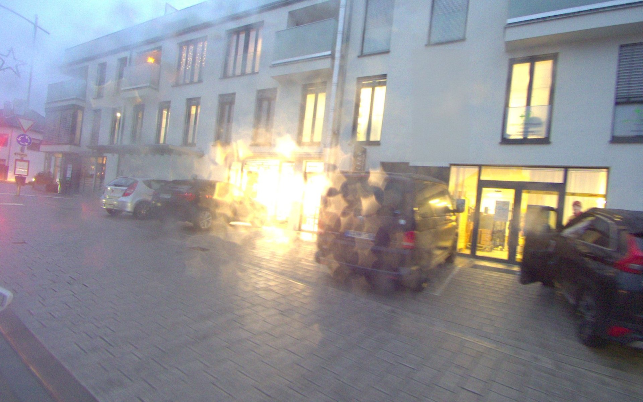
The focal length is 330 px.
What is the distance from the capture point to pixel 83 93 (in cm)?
2312

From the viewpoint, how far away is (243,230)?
36.7ft

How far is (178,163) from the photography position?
17.5 metres

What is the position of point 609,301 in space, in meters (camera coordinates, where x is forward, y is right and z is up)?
(3.74, 3.24, -0.99)

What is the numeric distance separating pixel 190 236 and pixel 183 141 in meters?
10.2

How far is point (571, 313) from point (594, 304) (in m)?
1.40

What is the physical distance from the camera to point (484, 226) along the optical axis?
9.96 meters

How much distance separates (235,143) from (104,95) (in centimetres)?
1303

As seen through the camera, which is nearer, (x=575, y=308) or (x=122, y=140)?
(x=575, y=308)

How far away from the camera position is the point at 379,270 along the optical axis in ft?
16.9

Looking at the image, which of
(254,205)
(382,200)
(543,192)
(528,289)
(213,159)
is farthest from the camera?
(213,159)

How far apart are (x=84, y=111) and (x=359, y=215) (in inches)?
1014

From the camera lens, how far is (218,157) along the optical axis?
15906mm

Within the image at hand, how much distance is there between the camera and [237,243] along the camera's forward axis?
28.3ft

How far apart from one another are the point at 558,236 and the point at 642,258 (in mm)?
2202

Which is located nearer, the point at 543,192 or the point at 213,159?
the point at 543,192

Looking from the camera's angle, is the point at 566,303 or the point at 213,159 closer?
the point at 566,303

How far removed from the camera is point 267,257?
7429mm

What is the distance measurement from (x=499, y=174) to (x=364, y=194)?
25.7 feet

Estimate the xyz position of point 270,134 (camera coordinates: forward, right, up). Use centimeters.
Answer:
(1429, -228, 314)

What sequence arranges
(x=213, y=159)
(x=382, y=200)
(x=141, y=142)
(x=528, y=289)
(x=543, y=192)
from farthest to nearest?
1. (x=141, y=142)
2. (x=213, y=159)
3. (x=543, y=192)
4. (x=528, y=289)
5. (x=382, y=200)

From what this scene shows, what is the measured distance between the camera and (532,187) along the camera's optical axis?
9384 millimetres

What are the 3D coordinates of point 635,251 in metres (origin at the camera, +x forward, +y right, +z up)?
(3.61, 3.42, -0.44)
